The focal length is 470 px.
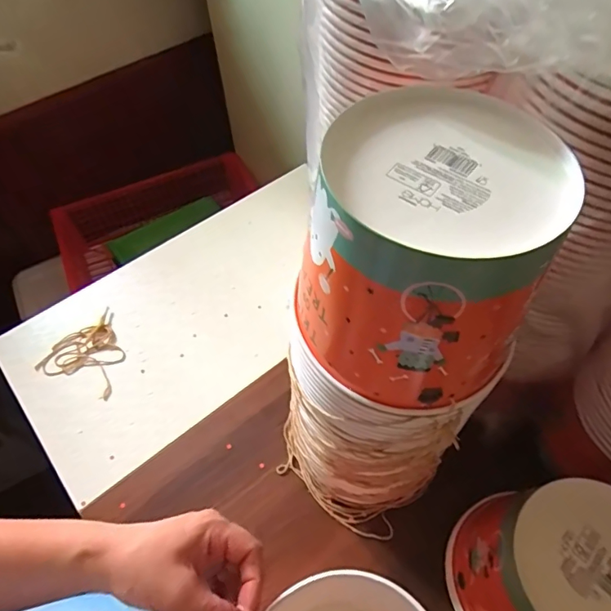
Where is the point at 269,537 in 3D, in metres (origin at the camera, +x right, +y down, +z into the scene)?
(-0.039, 0.250, 0.509)

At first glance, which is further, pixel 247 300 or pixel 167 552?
pixel 247 300

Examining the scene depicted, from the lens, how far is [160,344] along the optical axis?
2.103 ft

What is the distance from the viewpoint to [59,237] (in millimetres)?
1127

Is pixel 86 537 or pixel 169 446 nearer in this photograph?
pixel 86 537

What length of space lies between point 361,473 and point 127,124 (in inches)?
39.18

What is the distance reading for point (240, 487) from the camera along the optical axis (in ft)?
1.758

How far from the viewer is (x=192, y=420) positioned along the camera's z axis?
586 millimetres

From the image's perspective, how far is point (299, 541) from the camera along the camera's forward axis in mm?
507

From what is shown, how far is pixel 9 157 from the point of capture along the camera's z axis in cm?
97.1

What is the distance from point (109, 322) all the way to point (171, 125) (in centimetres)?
71.1

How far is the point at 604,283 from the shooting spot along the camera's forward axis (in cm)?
33.4

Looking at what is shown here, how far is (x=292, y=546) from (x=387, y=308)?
373mm

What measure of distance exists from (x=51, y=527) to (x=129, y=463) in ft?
0.719

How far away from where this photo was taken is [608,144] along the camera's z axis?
264 mm

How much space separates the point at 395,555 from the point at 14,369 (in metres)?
0.522

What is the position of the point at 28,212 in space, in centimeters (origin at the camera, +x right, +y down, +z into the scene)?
(-63.3, -21.2, 107.8)

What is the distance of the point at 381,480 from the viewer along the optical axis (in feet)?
1.440

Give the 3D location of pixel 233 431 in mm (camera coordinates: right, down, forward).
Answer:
(-88, 154, 575)

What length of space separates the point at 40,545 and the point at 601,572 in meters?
0.416

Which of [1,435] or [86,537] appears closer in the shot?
[86,537]

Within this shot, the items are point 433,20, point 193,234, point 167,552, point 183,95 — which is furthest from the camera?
point 183,95

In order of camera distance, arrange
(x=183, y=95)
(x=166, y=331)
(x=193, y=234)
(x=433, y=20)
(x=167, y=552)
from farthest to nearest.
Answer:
1. (x=183, y=95)
2. (x=193, y=234)
3. (x=166, y=331)
4. (x=167, y=552)
5. (x=433, y=20)
